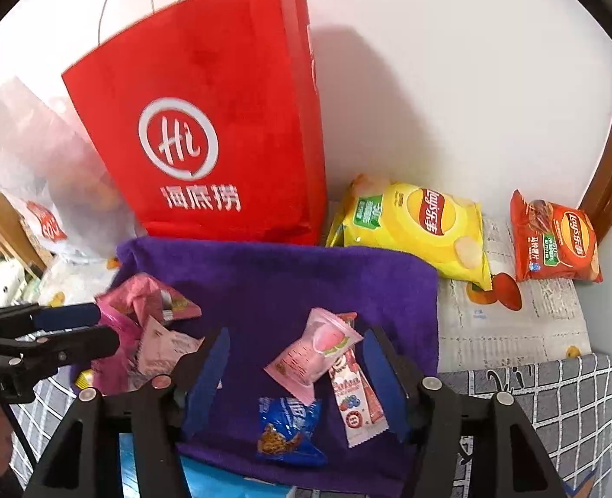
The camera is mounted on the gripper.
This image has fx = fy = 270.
In camera coordinates, the blue packet at (287, 431) has a depth of 163 mm.
The distance from the camera to the white-and-red stick packet at (354, 405) is 163 mm.
Along the camera's viewing axis, the purple towel at (292, 279) is 271 mm out.
The pink candy packet at (313, 353) sits 195 mm from the camera.
In camera coordinates, the surface at (208, 448) has a depth of 152 mm.
Measured from the camera, the yellow chip bag at (417, 227) is 263 mm away.
The estimated distance from the yellow chip bag at (417, 227) to the surface at (208, 448) is 281 mm.
